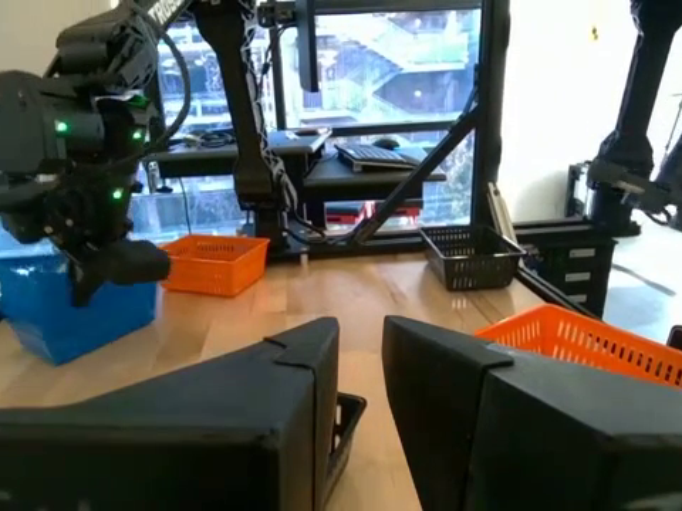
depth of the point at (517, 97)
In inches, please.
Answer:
121.9 in or so.
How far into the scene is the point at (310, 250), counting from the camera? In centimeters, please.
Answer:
Somewhere near 85.8 cm.
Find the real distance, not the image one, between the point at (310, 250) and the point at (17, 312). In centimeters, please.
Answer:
About 48.0 cm.
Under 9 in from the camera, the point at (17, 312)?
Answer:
no
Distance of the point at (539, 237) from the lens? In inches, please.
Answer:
35.4 in or so.
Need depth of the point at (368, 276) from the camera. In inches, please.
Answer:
Looks like 30.3 in.
